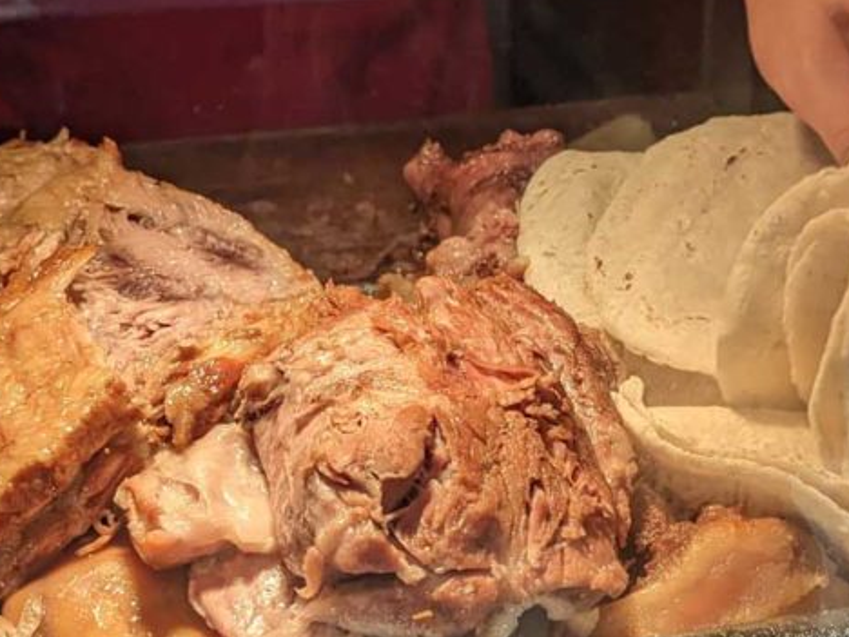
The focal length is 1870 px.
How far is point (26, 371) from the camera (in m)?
0.682
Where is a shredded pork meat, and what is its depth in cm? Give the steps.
Pixel: (400, 490)
Edges: (151, 561), (608, 403)
Apparent size = sqrt((608 - 151)**2 + (561 - 403)**2) = 484 px
Actual size ~ 16.8 cm
Depth = focal length * actual size / apparent size = 1870 * 16.8 / 484 = 64.9 cm
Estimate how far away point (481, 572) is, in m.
0.628
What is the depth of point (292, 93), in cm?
91.9
